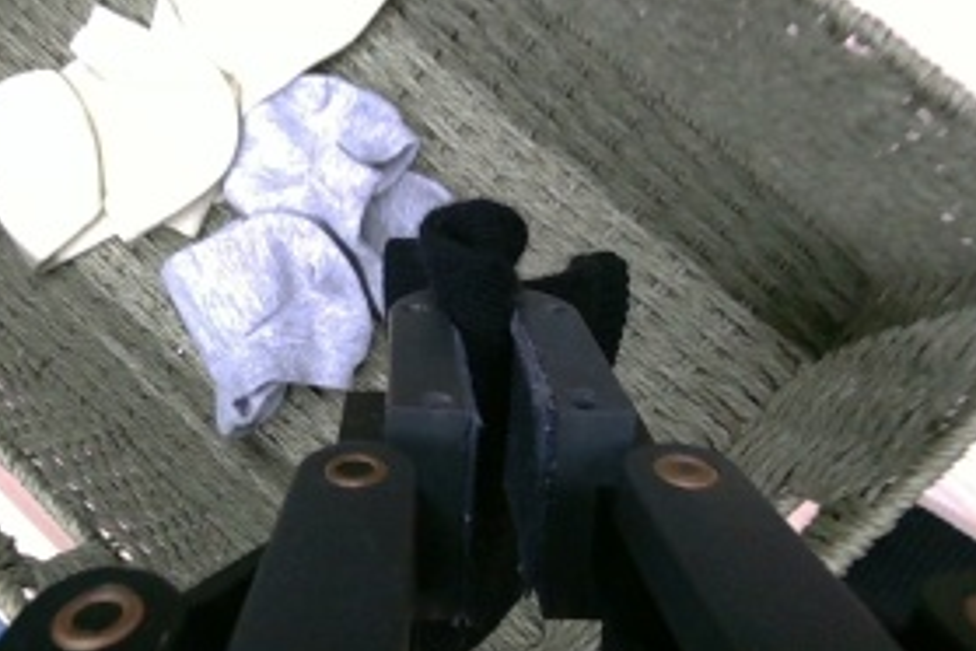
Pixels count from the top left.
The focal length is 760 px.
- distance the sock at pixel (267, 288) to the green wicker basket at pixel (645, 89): 16.4 cm
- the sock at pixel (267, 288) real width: 7.1 cm
